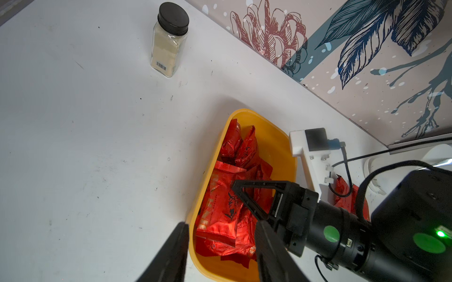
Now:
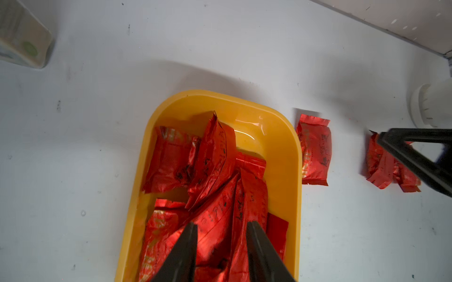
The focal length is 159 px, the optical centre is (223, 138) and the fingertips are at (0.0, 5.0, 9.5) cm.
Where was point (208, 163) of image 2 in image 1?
[248, 149]
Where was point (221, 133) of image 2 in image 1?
[255, 138]
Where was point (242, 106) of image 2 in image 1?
[269, 125]
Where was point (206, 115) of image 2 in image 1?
[248, 127]
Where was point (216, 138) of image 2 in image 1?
[254, 138]
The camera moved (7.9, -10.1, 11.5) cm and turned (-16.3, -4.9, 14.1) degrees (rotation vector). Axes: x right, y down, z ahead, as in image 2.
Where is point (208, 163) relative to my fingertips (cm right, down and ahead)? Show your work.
Match in image 1: (248, 149)
Lens distortion: small
Without the rotation = (248, 149) rotated by (16.3, 4.9, -14.1) degrees = (259, 95)
Disparity in y = 95 - 163 = -68 px
Pixels from centre = 95 - 138 = -43 px
Depth = (focal length * move down - pixels from centre * move ahead) / disparity = (159 * (-10.1) - (-43) * 11.5) / (-68) = (-1605.9 - (-494.5)) / (-68) = -1111.4 / (-68) = 16.3 cm
Right of the camera = (x - centre x) * depth / focal length = (208 - 223) * 16.3 / 159 = -1.5 cm
Down from the camera = (y - centre y) * depth / focal length = (163 - 138) * 16.3 / 159 = 2.6 cm
From the fingertips = (right, down, depth) - fingertips = (-1.5, 2.6, 16.3) - (0.0, 5.0, 9.5) = (-1.5, -2.4, 6.8) cm
Between the fingers? no
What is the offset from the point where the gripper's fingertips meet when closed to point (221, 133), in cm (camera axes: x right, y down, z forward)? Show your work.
Match in image 1: (255, 138)
Lens distortion: small
Without the rotation = (255, 138) rotated by (16.3, 4.9, -14.1) degrees = (264, 81)
Disparity in y = 81 - 133 = -52 px
Pixels from centre = 81 - 138 = -57 px
Depth = (focal length * move down - pixels from centre * move ahead) / disparity = (159 * (-10.1) - (-57) * 11.5) / (-52) = (-1605.9 - (-655.5)) / (-52) = -950.4 / (-52) = 18.3 cm
Right of the camera = (x - centre x) * depth / focal length = (221 - 223) * 18.3 / 159 = -0.2 cm
Down from the camera = (y - centre y) * depth / focal length = (133 - 138) * 18.3 / 159 = -0.6 cm
From the fingertips = (right, down, depth) - fingertips = (-0.2, -0.6, 18.3) - (0.0, 5.0, 9.5) = (-0.2, -5.6, 8.8) cm
Between the fingers? no
